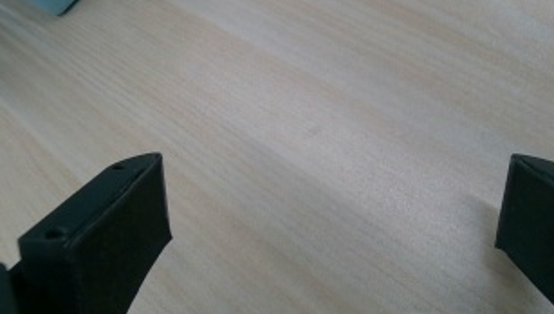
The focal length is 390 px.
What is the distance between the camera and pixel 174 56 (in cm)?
16.3

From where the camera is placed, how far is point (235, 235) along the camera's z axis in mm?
126

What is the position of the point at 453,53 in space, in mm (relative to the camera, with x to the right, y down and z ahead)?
(60, -35, 130)

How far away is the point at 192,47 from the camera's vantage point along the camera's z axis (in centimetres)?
16.2

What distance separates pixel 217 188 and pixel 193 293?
0.110 ft

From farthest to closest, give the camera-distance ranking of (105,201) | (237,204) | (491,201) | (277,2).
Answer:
(277,2) → (237,204) → (491,201) → (105,201)

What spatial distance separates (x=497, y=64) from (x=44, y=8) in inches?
7.74

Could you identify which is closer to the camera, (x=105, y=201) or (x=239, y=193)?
(x=105, y=201)

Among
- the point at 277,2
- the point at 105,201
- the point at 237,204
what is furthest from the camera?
the point at 277,2

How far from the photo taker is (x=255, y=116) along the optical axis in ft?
0.463

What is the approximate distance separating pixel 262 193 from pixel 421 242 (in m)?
0.051

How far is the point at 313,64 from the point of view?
0.470 feet

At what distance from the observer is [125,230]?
0.077 meters

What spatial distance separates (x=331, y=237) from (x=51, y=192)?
10.8cm

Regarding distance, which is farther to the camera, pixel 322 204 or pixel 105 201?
pixel 322 204

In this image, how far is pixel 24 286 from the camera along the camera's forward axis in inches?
2.51

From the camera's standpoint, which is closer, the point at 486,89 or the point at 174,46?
the point at 486,89

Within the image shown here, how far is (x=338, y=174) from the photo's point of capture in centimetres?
12.5

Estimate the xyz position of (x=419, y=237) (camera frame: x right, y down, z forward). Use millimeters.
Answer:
(41, 23, 111)

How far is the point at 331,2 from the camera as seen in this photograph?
15.2 cm

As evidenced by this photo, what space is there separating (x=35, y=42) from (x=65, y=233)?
165 mm

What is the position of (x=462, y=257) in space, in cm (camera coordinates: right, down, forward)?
(5.1, 2.8, 10.6)

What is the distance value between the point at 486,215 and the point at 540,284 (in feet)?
0.107
